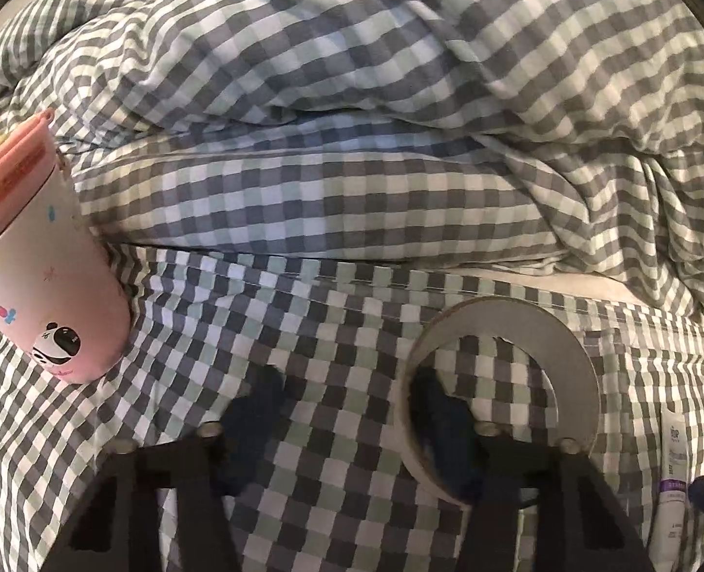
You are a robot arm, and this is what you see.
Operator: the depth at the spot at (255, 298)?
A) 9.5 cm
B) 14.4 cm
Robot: B
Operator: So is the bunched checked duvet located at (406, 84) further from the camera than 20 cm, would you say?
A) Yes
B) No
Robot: B
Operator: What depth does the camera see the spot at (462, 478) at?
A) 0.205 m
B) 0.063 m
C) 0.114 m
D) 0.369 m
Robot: B
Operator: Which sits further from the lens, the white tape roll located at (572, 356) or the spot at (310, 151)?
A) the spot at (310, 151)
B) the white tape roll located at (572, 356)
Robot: A
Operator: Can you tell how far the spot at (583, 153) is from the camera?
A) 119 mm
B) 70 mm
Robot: A
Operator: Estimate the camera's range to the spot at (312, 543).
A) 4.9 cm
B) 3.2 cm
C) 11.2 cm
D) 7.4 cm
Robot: D
